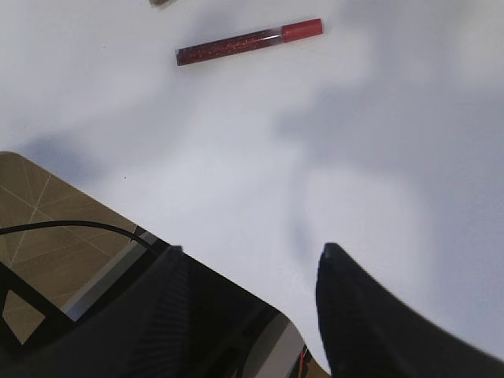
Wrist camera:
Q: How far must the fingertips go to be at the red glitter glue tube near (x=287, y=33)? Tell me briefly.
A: About 25.2 cm from the red glitter glue tube near (x=287, y=33).
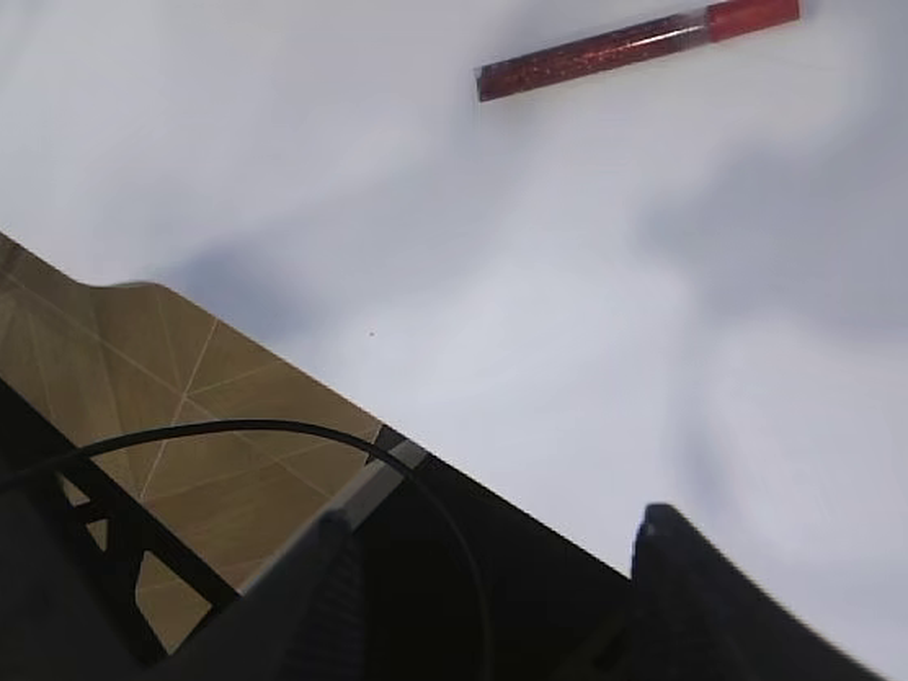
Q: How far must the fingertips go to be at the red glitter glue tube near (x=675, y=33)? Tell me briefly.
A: About 26.1 cm from the red glitter glue tube near (x=675, y=33).
